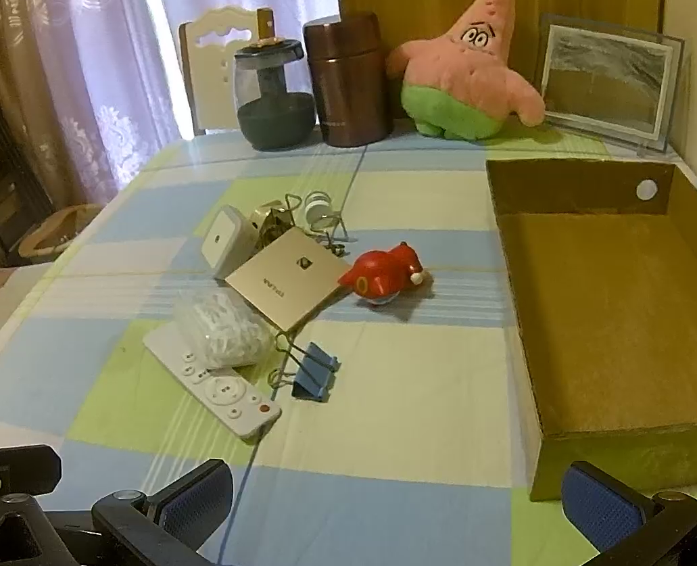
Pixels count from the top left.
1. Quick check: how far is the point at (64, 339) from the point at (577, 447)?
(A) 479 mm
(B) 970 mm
A
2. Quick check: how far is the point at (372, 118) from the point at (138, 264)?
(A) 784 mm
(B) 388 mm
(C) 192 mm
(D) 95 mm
B
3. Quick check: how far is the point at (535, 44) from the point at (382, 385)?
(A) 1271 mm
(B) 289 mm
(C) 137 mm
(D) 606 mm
D
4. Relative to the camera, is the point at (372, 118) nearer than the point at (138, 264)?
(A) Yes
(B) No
B
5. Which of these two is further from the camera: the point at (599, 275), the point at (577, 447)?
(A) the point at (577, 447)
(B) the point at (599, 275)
B
